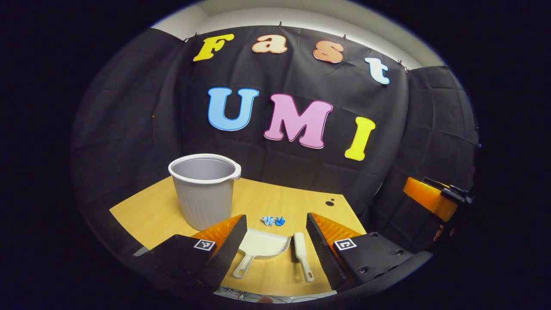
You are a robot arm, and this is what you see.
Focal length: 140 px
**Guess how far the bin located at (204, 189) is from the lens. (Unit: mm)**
roughly 283 mm

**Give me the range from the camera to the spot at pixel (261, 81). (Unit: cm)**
roughly 70.3 cm

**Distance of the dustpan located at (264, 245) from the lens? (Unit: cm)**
roughly 37.7 cm

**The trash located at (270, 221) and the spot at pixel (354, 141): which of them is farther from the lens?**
the spot at pixel (354, 141)

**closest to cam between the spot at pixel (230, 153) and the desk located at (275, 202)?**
the desk located at (275, 202)

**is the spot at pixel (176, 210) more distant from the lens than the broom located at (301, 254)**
yes

